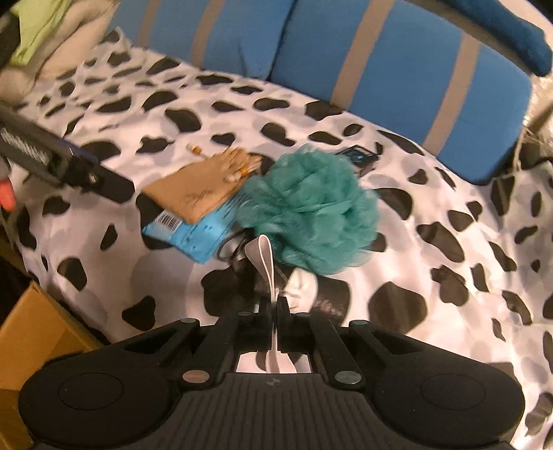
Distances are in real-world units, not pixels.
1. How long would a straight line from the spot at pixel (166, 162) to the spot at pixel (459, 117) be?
about 55.6 cm
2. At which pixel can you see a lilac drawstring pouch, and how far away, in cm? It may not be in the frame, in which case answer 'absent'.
absent
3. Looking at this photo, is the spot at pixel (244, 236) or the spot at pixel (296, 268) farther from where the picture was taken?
the spot at pixel (244, 236)
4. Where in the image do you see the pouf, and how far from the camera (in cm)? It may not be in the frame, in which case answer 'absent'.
(311, 211), 20.6 cm
